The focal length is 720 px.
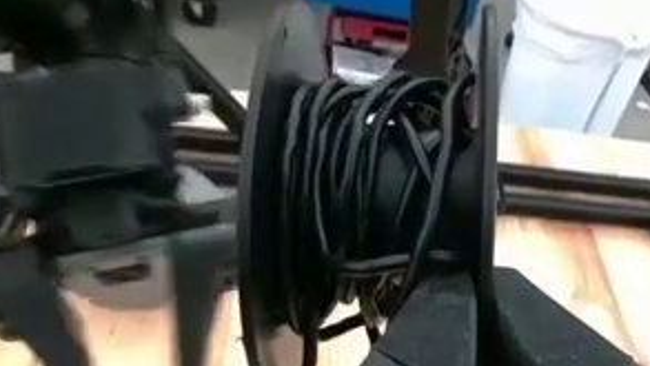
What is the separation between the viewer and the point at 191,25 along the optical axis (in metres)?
2.631

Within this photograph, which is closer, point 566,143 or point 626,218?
point 626,218

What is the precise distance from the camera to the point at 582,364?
70 millimetres

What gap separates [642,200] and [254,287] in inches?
30.10

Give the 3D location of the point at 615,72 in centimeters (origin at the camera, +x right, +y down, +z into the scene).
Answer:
(77.6, -29.6, 182.6)

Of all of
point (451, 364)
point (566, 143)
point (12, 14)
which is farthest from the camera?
point (566, 143)

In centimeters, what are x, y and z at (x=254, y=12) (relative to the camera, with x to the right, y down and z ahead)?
(-26.1, -65.4, 278.1)

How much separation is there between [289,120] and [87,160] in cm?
13.4

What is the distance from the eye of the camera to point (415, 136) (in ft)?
0.412

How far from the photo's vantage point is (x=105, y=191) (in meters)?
0.271

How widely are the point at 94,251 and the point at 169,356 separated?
29.9 centimetres

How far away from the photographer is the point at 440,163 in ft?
0.388

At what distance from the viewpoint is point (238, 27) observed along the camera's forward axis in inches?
105.12

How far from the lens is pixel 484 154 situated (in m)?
0.111

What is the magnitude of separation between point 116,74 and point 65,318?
0.091 m

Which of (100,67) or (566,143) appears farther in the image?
(566,143)

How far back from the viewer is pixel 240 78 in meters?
2.388
